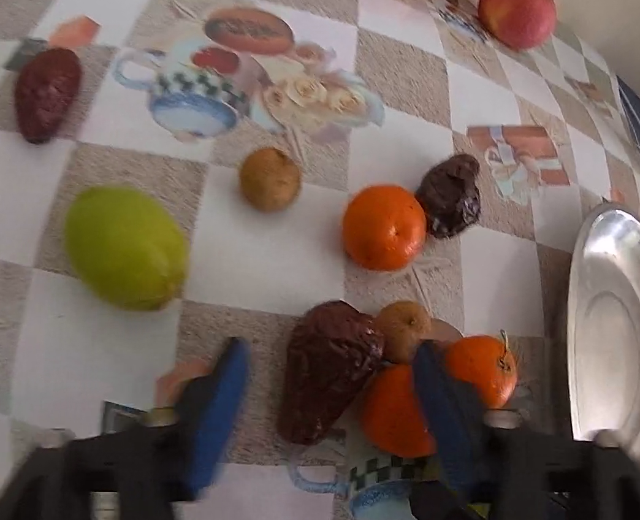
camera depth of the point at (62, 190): 13.4 cm
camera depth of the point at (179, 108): 16.2 cm
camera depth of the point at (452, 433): 8.3 cm
